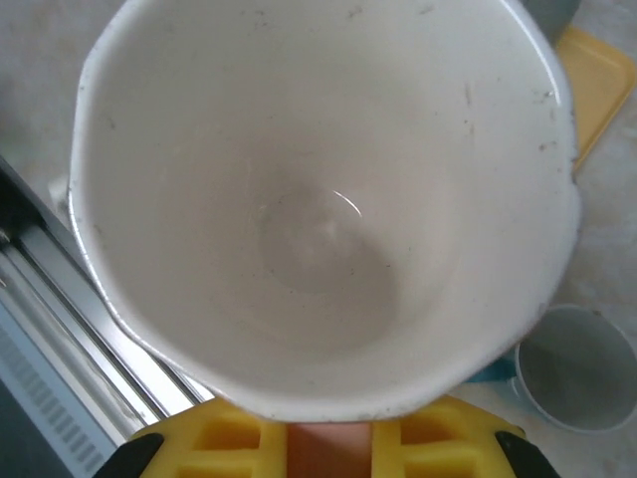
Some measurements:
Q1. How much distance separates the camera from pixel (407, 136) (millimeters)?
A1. 105 mm

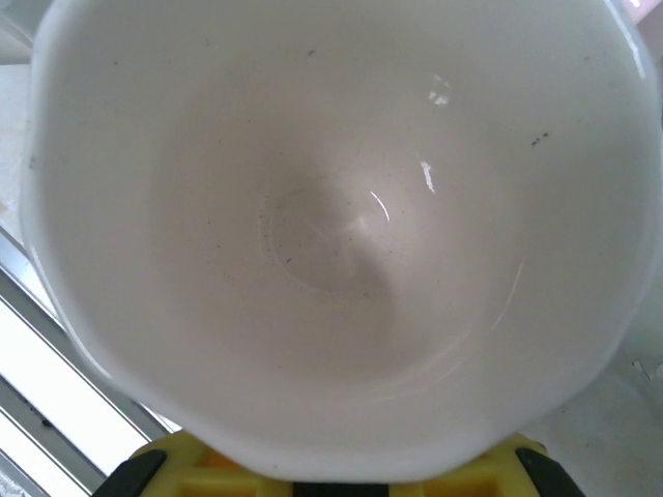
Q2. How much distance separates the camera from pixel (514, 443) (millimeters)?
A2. 65 mm

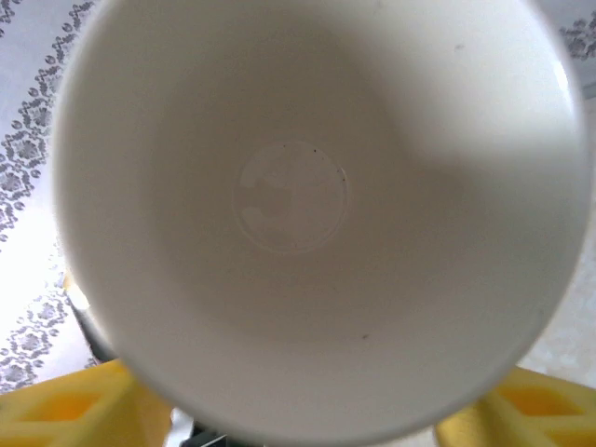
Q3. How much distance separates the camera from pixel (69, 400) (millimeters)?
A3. 71 mm

